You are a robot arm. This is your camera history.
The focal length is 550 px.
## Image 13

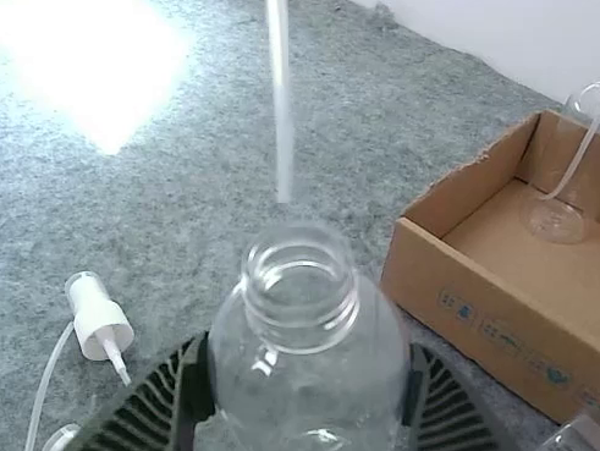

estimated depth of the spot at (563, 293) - 11.3 inches
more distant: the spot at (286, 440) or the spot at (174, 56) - the spot at (174, 56)
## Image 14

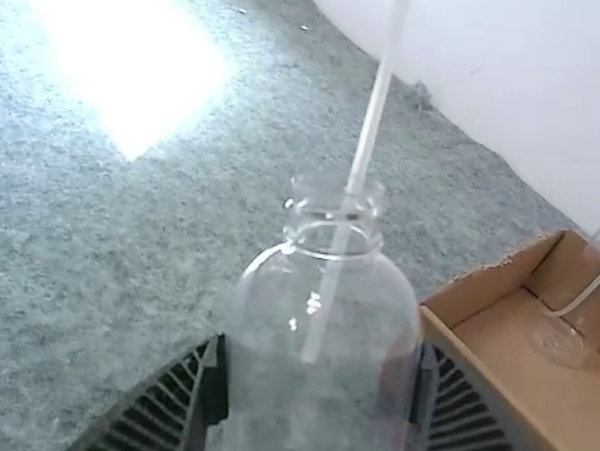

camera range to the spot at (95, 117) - 13.2 inches
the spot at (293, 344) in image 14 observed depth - 4.5 inches
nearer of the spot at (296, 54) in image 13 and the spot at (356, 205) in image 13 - the spot at (356, 205) in image 13
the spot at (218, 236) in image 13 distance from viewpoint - 11.6 inches
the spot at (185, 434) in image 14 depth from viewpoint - 3.7 inches
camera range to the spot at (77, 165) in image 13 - 12.8 inches
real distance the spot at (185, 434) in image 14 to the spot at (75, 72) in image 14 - 12.8 inches
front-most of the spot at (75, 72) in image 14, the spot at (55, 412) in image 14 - the spot at (55, 412) in image 14
